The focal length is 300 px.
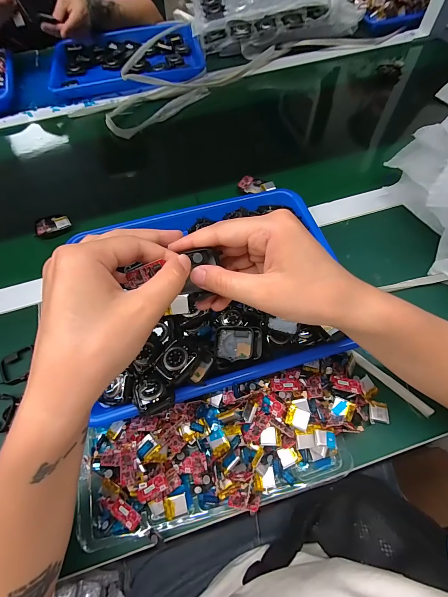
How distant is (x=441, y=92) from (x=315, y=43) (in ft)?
1.601

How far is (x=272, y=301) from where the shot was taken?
0.191 m

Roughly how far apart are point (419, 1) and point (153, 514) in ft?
3.498

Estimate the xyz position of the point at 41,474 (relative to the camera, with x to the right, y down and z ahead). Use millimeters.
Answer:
(-99, 96, 163)

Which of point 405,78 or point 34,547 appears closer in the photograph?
point 34,547

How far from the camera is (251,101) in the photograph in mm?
1851

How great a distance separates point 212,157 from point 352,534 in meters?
2.109

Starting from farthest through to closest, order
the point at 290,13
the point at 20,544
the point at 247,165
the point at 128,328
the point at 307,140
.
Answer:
the point at 247,165, the point at 307,140, the point at 290,13, the point at 20,544, the point at 128,328

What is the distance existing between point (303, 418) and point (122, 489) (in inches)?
7.20

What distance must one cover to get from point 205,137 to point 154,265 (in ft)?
6.725

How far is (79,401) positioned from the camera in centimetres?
15.2

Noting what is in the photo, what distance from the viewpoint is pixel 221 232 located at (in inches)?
7.88

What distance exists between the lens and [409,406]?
1.043ft

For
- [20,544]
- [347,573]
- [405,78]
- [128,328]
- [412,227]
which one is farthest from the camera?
[405,78]

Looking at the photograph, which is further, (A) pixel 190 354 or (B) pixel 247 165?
(B) pixel 247 165

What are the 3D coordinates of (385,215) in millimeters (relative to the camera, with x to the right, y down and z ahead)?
(228, -118, 422)

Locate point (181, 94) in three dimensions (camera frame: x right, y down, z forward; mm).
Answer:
(-86, -417, 610)

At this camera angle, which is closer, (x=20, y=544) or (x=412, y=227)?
(x=20, y=544)

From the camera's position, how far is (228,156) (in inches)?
80.52

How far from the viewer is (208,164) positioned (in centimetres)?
206.6

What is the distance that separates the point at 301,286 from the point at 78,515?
291mm

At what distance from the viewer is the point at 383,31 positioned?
696 millimetres

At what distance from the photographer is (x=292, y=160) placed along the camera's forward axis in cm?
202.7
